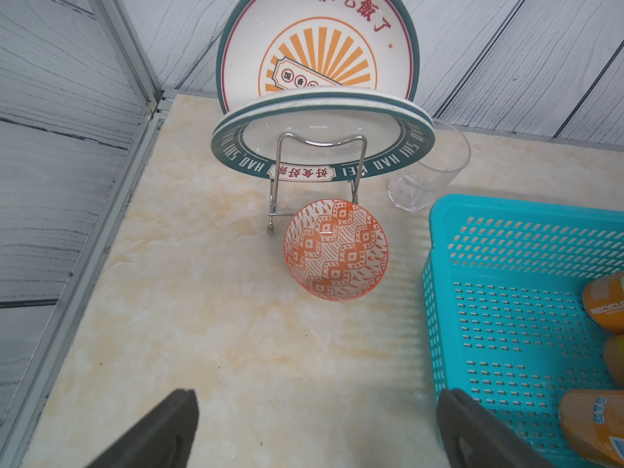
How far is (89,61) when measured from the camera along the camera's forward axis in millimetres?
354

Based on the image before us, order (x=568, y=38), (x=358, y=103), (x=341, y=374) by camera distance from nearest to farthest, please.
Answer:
1. (x=358, y=103)
2. (x=341, y=374)
3. (x=568, y=38)

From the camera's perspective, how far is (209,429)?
246 mm

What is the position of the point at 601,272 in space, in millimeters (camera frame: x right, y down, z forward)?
(361, 45, 327)

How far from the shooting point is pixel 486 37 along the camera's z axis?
38.2cm

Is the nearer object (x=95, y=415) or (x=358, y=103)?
(x=358, y=103)

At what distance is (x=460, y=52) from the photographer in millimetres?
400

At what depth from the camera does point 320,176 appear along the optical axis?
34.3 cm

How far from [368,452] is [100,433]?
259mm

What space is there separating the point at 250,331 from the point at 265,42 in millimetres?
270

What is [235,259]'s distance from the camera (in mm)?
326

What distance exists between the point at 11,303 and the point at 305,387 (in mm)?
328

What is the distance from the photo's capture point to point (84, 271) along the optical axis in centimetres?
33.5

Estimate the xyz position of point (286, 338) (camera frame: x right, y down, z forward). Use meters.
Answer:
(-0.029, 0.111, 0.290)

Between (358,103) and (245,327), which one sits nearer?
(358,103)

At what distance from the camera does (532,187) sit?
0.421m

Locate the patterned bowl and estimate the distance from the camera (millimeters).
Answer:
(335,249), 332 millimeters

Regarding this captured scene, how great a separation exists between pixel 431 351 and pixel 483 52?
404 millimetres
